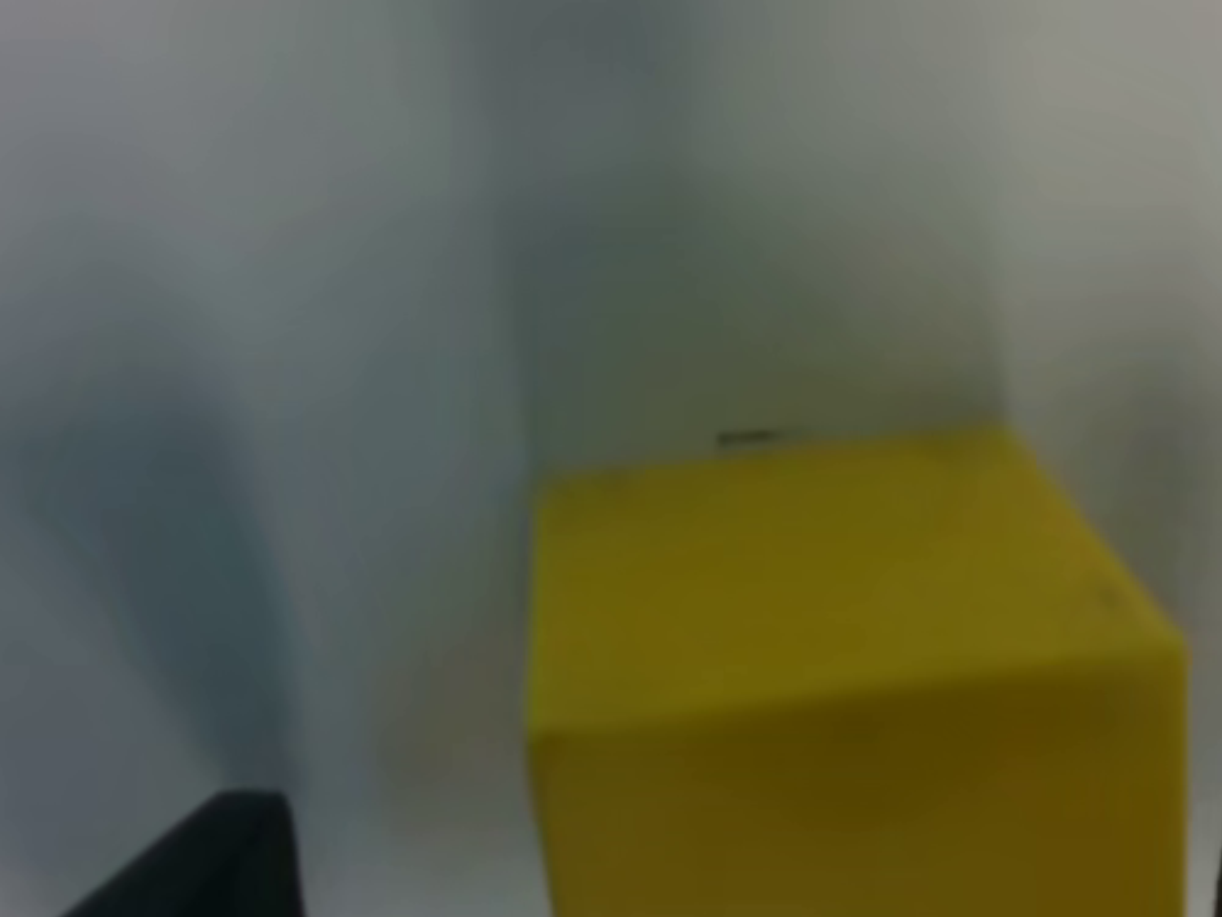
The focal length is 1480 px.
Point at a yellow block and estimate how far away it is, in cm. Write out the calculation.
Location: (856, 700)
Edges: (531, 743), (1181, 743)
Apparent size = 1181 - 531 = 650 px
Real size ≈ 4.1 cm
Distance = focal length * real size / apparent size = 1480 * 4.1 / 650 = 9.3 cm
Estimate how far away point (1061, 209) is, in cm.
12.0
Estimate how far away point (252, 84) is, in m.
0.112
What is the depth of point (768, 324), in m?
0.121
